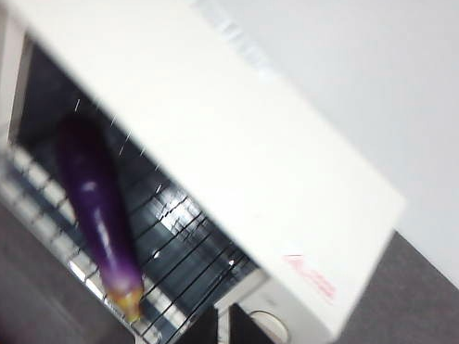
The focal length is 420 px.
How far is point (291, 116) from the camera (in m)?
0.410
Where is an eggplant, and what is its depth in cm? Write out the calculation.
Position in the image: (98, 213)
Opposite edges: (69, 115), (137, 319)
Apparent size = sqrt((137 - 69)^2 + (319 - 115)^2) = 215 px
True size: about 19.4 cm
Distance from the camera = focal length * true size / apparent size = 420 * 19.4 / 215 = 37.9 cm
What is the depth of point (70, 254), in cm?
43.0
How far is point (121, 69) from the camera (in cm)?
33.0
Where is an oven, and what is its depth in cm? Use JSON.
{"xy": [223, 133], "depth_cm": 34.9}
